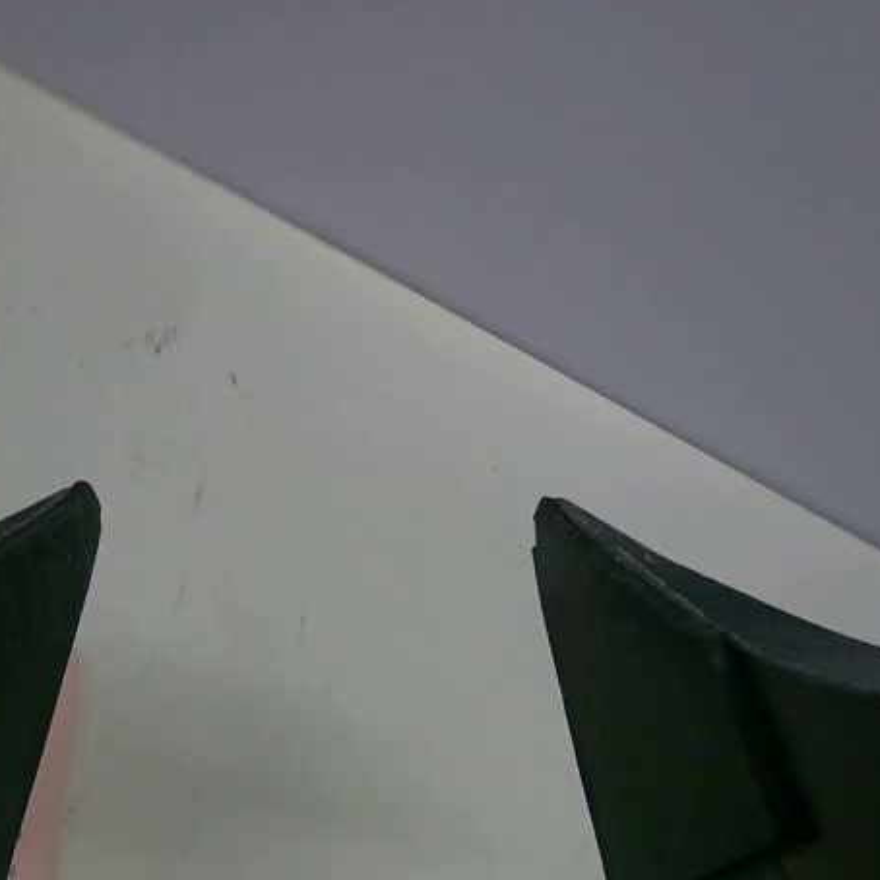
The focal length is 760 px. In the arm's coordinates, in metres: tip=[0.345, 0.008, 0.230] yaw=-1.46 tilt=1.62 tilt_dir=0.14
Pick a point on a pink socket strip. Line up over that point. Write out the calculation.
Pink socket strip: at (57, 768)
Where the gripper would land: (56, 799)
Error right in the image ≈ -0.003 m
Error up in the image ≈ 0.011 m
Image right, in the arm's axes = (cos(yaw), sin(yaw)) = (cos(-1.46), sin(-1.46)) = (0.111, -0.994)
Image up, in the arm's axes = (-sin(yaw), cos(yaw)) = (0.994, 0.111)
Move = error right * image right + error up * image up = -0.003 * (0.111, -0.994) + 0.011 * (0.994, 0.111) = (0.011, 0.004) m
New position = tip + move = (0.345, 0.008) + (0.011, 0.004) = (0.356, 0.012) m
Length of the move = sqrt(0.011^2 + 0.004^2) = 0.012 m
Lined up before the move (within 0.02 m)? 0.012 < 0.02, so yes
